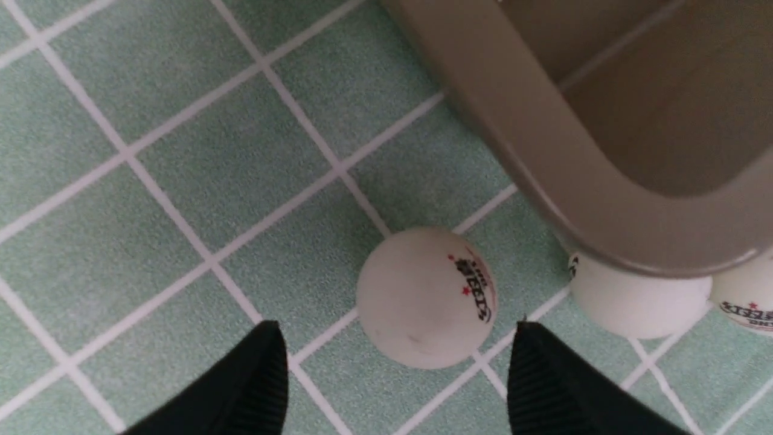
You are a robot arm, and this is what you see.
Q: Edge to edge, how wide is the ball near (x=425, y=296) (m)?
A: Roughly 0.038 metres
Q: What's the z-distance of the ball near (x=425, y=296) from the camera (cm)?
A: Roughly 13.9 centimetres
